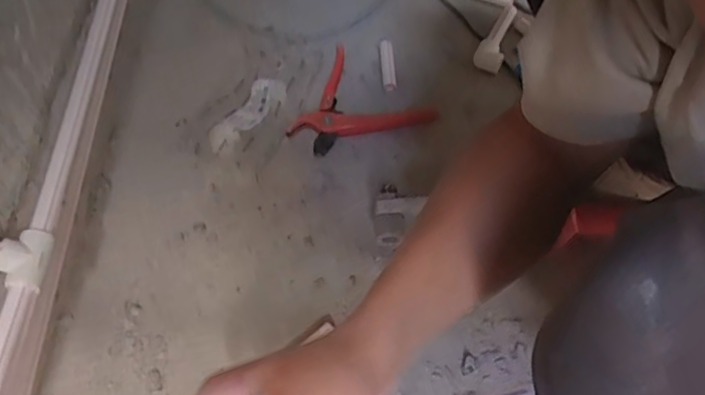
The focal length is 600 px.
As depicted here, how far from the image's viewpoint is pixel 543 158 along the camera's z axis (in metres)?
0.431

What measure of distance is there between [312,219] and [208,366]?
223 millimetres

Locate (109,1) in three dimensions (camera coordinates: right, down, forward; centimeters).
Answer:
(-30.4, -24.6, 75.4)

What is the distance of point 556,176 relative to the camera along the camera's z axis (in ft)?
1.437

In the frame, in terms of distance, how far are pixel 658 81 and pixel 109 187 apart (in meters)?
0.671

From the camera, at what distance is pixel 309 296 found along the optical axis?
2.364ft

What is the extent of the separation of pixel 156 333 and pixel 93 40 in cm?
35.7

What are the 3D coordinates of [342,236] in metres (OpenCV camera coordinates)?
(-0.012, 0.049, 0.768)

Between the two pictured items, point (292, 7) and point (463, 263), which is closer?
point (463, 263)

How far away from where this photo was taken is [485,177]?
41.4cm

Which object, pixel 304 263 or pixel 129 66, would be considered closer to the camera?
pixel 304 263

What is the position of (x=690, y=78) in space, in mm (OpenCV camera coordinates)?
(174, -61, 309)

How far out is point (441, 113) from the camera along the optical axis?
2.883 ft

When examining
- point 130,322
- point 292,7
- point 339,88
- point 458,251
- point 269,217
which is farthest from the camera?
point 292,7

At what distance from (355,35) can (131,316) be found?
0.528 m

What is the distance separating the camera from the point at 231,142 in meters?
0.811

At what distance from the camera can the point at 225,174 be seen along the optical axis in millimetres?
799

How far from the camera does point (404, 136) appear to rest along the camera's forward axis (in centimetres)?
85.7

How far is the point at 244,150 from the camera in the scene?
0.808 metres

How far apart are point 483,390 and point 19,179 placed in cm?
52.8

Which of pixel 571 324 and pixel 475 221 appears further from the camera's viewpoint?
pixel 475 221

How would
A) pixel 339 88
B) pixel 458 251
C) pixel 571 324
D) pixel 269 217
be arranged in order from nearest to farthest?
pixel 571 324 → pixel 458 251 → pixel 269 217 → pixel 339 88

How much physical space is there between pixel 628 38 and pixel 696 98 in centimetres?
5.1
